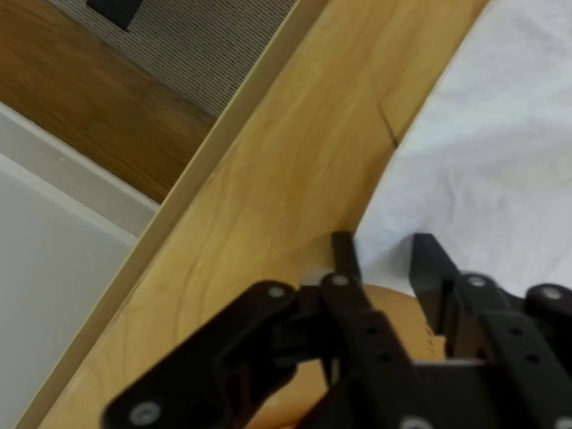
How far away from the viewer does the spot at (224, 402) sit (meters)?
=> 0.084 meters from the camera.
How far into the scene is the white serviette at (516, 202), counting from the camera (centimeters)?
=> Roughly 16.4 centimeters from the viewpoint.
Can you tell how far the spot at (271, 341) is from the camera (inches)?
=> Looks like 4.5 inches.
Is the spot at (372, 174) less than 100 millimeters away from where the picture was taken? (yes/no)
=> no
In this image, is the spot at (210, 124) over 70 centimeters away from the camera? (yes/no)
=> yes
